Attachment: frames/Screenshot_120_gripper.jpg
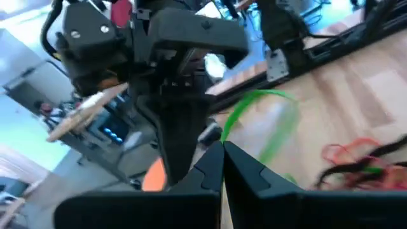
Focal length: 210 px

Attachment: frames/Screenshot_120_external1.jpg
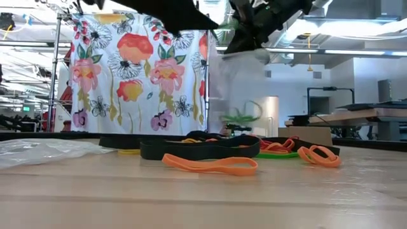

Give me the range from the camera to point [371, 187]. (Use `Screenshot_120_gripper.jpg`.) 25.5 centimetres.
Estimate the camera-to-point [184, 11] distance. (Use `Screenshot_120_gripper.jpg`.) 10.4 centimetres.
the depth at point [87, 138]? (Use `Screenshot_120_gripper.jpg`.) It's about 320.6 centimetres away.
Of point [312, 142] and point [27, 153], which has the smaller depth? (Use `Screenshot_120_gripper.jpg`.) Point [312, 142] is in front.
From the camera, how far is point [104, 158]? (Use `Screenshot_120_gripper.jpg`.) Around 199.1 centimetres.
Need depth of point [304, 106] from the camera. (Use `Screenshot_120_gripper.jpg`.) Looks like 43.5 centimetres.
